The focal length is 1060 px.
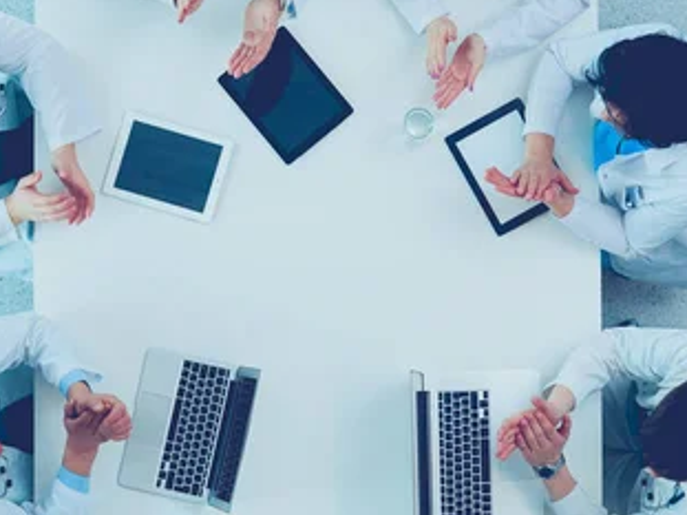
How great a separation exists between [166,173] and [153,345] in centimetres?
33

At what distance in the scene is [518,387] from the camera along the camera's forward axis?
2.03 meters

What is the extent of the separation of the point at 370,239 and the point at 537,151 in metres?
0.36

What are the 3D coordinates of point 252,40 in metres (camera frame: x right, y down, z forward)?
(-0.17, -0.41, 2.00)

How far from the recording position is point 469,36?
2.06 meters

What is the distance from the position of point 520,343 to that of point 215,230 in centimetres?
62

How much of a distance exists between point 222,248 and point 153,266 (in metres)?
0.14

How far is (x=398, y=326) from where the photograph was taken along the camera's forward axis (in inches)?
80.7

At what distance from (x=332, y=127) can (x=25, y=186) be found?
59 cm

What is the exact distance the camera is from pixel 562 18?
6.80ft

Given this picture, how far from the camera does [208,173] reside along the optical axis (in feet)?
6.60

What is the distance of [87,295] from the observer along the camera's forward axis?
1998mm

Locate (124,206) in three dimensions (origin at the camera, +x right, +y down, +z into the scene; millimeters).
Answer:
(-419, -97, 2005)

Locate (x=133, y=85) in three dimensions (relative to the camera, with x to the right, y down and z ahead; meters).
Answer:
(-0.41, -0.34, 2.03)

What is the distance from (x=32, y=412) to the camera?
7.23 ft

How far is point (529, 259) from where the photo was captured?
207 cm

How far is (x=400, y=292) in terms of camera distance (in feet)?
6.73

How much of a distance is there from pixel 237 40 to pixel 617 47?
72cm
